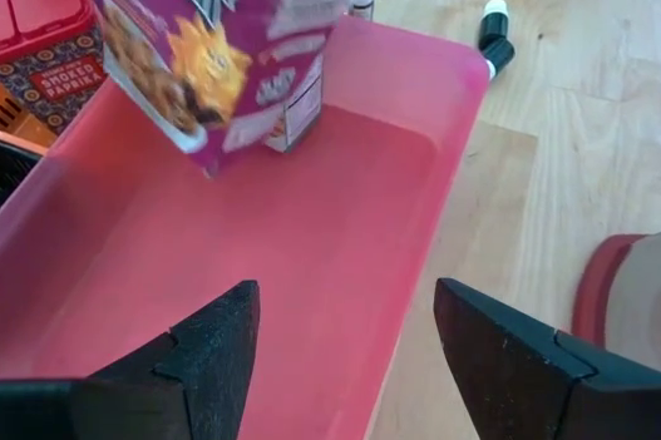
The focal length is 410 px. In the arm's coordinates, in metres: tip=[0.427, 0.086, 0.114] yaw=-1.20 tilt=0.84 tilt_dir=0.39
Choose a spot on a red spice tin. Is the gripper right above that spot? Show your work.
Red spice tin: at (34, 30)
Spot straight below the gripper: (334, 363)
Gap right in the picture: about -0.152 m
Gap up in the picture: about 0.152 m
Picture right, in the arm's axes = (cos(yaw), sin(yaw)) = (cos(-1.20), sin(-1.20)) = (0.362, -0.932)
Picture up, in the arm's axes = (-sin(yaw), cos(yaw)) = (0.932, 0.362)
Move = gap right * picture right + gap up * picture up = -0.152 * (0.362, -0.932) + 0.152 * (0.932, 0.362) = (0.087, 0.197) m
Goal = tip + move = (0.427, 0.086) + (0.087, 0.197) = (0.514, 0.283) m
Distance to move = sqrt(0.087^2 + 0.197^2) = 0.215 m
Lined up (within 0.02 m)? 0.215 >= 0.02, so no
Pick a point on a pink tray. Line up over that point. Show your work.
Pink tray: at (123, 237)
Spot straight below the gripper: (334, 363)
Gap right in the picture: about -0.126 m
Gap up in the picture: about 0.075 m
Picture right, in the arm's axes = (cos(yaw), sin(yaw)) = (cos(-1.20), sin(-1.20)) = (0.362, -0.932)
Picture up, in the arm's axes = (-sin(yaw), cos(yaw)) = (0.932, 0.362)
Move = gap right * picture right + gap up * picture up = -0.126 * (0.362, -0.932) + 0.075 * (0.932, 0.362) = (0.024, 0.145) m
Goal = tip + move = (0.427, 0.086) + (0.024, 0.145) = (0.451, 0.231) m
Distance to move = sqrt(0.024^2 + 0.145^2) = 0.147 m
Lined up before moving (within 0.02 m)? 0.147 >= 0.02, so no
